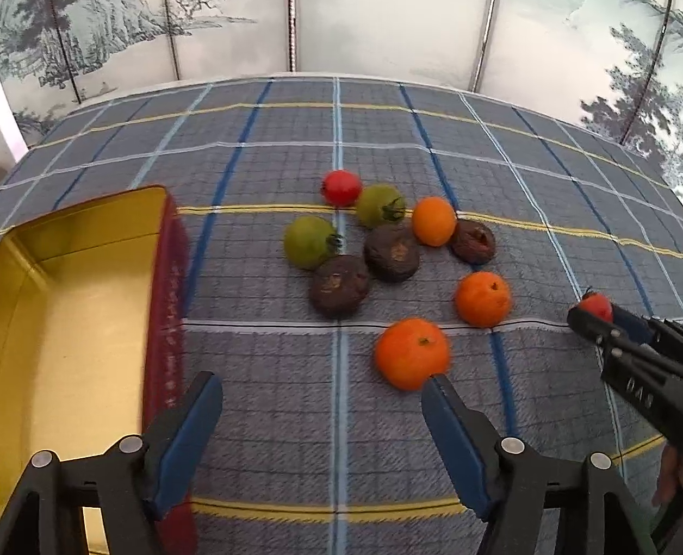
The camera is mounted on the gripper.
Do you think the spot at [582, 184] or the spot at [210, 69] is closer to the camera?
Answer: spot at [582, 184]
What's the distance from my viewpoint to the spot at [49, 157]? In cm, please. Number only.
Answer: 33.4
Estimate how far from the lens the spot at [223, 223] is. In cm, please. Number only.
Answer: 25.2
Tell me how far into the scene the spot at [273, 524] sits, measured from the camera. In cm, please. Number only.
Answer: 12.9
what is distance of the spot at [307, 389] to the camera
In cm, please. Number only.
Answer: 17.7
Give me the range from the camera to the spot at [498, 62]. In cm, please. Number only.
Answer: 68.2
